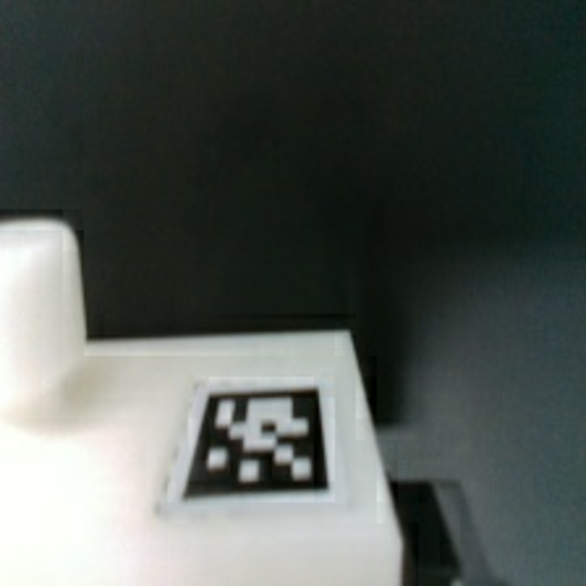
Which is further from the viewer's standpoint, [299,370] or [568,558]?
[568,558]

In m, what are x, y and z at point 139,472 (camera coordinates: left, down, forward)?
(0.023, 0.015, 0.061)

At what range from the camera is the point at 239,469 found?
6.1cm

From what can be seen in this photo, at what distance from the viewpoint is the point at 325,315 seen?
0.092m

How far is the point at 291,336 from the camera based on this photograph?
0.092 meters

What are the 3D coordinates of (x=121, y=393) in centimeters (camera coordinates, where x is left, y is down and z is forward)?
(3.2, 1.1, 7.6)

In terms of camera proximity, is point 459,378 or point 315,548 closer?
point 315,548

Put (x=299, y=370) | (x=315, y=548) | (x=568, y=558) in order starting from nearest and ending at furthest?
(x=315, y=548)
(x=299, y=370)
(x=568, y=558)

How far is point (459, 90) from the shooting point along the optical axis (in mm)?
84

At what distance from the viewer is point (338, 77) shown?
83mm

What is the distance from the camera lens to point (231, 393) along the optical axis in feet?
0.247

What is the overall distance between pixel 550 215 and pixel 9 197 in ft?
0.376

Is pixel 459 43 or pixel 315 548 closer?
pixel 315 548

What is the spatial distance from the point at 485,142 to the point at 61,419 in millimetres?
86

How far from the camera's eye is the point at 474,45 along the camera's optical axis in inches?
3.27

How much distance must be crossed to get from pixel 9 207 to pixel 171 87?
37 millimetres

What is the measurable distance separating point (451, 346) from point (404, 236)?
19 millimetres

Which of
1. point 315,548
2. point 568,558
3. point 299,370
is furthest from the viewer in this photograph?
point 568,558

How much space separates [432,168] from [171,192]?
5.5 centimetres

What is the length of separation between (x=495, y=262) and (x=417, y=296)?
17mm

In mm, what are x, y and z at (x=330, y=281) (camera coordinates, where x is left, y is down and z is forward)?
(-7, -1, 91)

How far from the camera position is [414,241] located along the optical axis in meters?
0.090

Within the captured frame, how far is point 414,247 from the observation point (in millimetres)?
90
